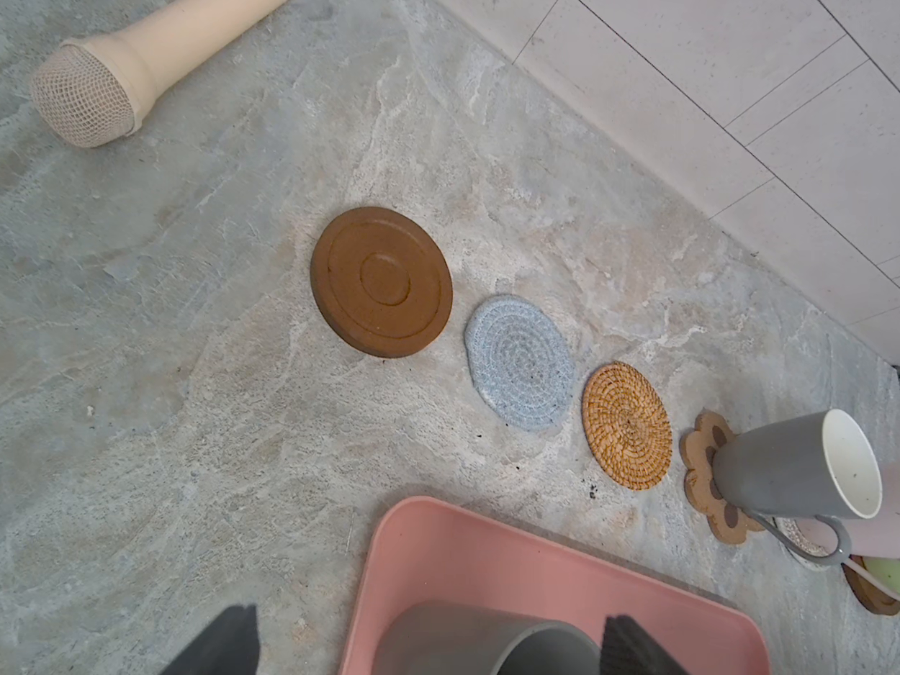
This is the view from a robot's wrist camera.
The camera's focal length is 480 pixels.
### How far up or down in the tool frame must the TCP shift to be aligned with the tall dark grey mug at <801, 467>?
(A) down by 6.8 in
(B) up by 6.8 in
A

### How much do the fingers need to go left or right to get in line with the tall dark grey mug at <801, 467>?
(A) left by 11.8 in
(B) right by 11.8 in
B

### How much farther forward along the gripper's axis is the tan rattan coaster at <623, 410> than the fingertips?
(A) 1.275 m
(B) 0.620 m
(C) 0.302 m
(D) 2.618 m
C

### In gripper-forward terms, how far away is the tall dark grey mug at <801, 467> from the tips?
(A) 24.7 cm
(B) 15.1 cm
A

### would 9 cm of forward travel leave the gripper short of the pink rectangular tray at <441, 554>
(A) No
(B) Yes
B

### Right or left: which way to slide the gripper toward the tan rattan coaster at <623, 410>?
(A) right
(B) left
A

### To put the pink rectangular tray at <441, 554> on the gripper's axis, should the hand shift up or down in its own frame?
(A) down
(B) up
A

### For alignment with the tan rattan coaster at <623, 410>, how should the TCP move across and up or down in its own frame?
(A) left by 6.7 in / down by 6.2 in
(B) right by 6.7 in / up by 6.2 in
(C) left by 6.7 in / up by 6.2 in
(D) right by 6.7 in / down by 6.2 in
D

